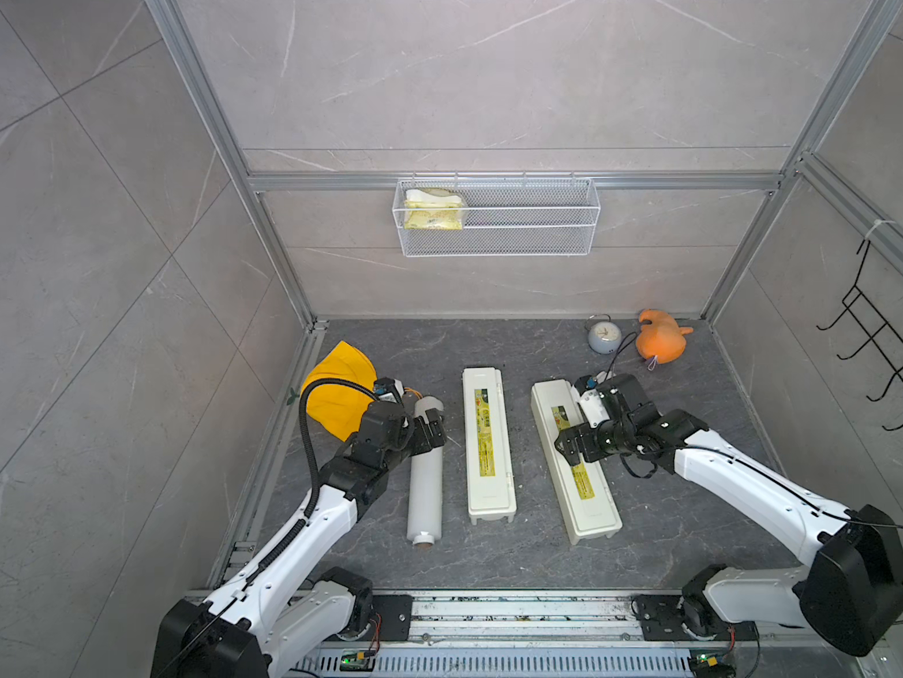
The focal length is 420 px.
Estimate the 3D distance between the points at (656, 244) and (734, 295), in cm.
30.4
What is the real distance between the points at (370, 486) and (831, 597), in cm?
53.2
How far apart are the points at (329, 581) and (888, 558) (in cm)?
70.5
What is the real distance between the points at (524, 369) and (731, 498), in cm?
64.7
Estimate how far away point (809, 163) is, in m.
0.869
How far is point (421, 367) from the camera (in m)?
1.125
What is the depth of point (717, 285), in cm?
118.0
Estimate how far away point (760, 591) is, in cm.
54.3
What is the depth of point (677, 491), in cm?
90.5
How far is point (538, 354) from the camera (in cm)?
114.4
